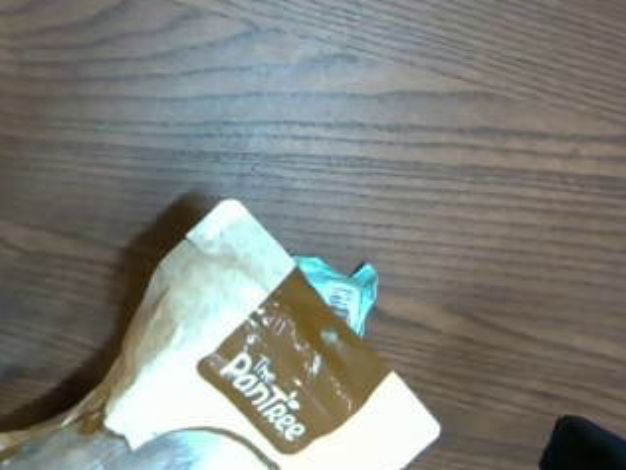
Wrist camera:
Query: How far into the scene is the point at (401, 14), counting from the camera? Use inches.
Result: 13.4 in
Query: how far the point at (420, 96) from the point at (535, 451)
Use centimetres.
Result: 22.4 cm
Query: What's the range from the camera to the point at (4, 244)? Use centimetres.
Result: 30.1 cm
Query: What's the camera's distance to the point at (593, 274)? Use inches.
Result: 15.7 in
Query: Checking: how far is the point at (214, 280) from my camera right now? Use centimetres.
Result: 27.3 cm
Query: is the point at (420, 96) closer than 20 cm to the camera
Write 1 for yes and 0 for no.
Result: 0
